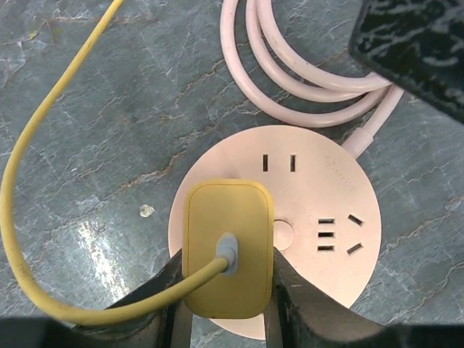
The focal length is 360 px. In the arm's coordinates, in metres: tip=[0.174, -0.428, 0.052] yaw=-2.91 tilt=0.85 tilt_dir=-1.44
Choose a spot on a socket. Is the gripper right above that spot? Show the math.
Socket: at (327, 213)
Where the gripper would land: (229, 257)
Error right in the image ≈ 0.047 m
Error up in the image ≈ 0.018 m
Image right, in the arm's axes = (cos(yaw), sin(yaw)) = (cos(-2.91), sin(-2.91)) = (-0.973, -0.230)
Image up, in the arm's axes = (-sin(yaw), cos(yaw)) = (0.230, -0.973)
Move = error right × image right + error up × image up = 0.047 × (-0.973, -0.230) + 0.018 × (0.230, -0.973) = (-0.042, -0.028) m
Goal = tip + move = (0.174, -0.428) + (-0.042, -0.028) = (0.132, -0.456) m
Length of the move = √((-0.042)² + (-0.028)²) = 0.050 m
Lined up (within 0.02 m)? 0.050 ≥ 0.02, so no
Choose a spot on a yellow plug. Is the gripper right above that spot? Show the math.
Yellow plug: at (221, 207)
Where the gripper would land: (229, 257)
Error right in the image ≈ -0.006 m
Error up in the image ≈ 0.022 m
Image right, in the arm's axes = (cos(yaw), sin(yaw)) = (cos(-2.91), sin(-2.91)) = (-0.973, -0.230)
Image up, in the arm's axes = (-sin(yaw), cos(yaw)) = (0.230, -0.973)
Move = error right × image right + error up × image up = -0.006 × (-0.973, -0.230) + 0.022 × (0.230, -0.973) = (0.011, -0.020) m
Goal = tip + move = (0.174, -0.428) + (0.011, -0.020) = (0.185, -0.448) m
Length of the move = √(0.011² + (-0.020)²) = 0.023 m
Lined up (within 0.02 m)? 0.023 ≥ 0.02, so no
